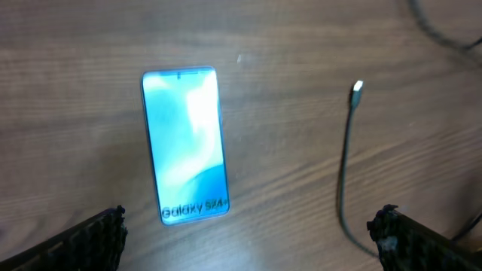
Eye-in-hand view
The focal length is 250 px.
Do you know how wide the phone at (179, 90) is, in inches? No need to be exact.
About 3 in.
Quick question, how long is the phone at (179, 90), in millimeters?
About 159 mm.
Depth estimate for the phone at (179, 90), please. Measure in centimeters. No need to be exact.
About 25 cm.
